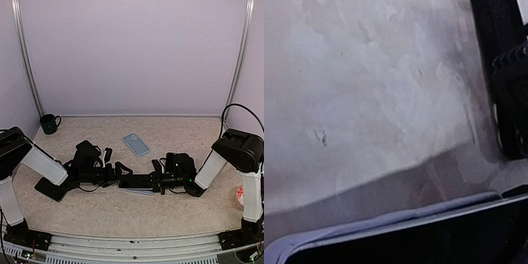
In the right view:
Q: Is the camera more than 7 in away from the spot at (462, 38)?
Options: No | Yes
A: Yes
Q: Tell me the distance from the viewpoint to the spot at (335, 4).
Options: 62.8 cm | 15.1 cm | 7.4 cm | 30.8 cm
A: 15.1 cm
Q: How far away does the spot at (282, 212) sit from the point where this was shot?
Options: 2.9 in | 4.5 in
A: 4.5 in
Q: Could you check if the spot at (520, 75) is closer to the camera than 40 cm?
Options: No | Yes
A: Yes
